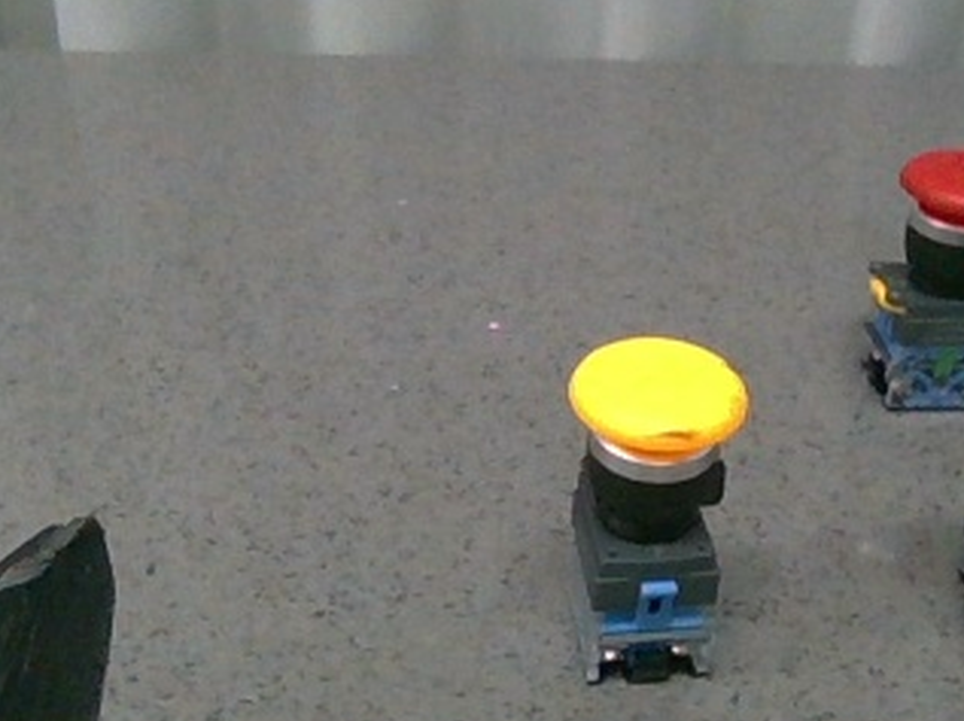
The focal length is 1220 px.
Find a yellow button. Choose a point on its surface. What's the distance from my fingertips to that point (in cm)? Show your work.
Where the fingertips would meet: pixel (585, 548), depth ≈ 10.2 cm
Yellow button: pixel (658, 397), depth ≈ 26.1 cm
Forward = object depth - fingertip depth = 26.1 - 10.2 = 15.9 cm
Right of the fingertips ≈ 2.9 cm
Down from the fingertips ≈ 0.1 cm
Straight-line distance = √(forward² + right² + down²) = √(15.9² + 2.9² + 0.1²) = 16.2 cm
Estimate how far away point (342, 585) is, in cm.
31.6
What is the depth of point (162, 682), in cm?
28.7
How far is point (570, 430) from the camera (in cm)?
37.5
